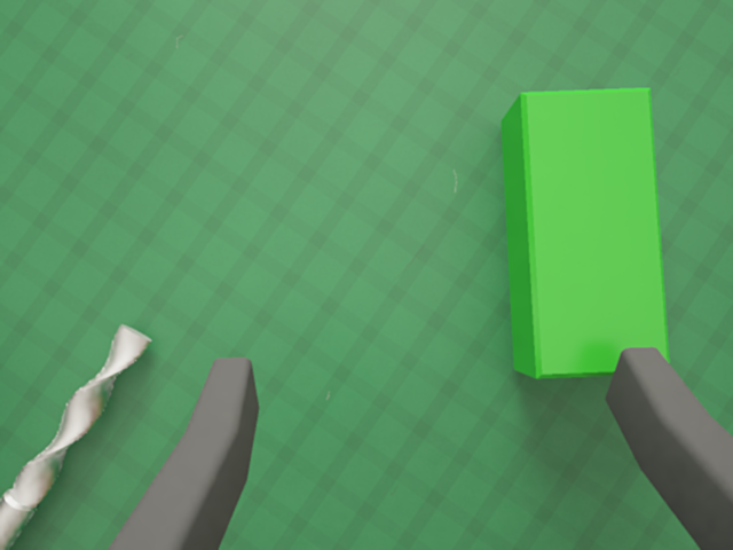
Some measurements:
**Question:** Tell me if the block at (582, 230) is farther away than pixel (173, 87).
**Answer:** No.

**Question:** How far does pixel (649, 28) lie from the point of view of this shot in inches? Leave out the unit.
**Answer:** 6.8

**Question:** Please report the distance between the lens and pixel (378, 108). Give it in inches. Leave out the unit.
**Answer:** 6.8

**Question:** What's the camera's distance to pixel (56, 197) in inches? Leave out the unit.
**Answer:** 6.7

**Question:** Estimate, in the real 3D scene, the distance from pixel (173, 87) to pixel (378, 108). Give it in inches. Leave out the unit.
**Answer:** 2.5

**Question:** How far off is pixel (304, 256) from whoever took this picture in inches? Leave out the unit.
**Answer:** 6.7

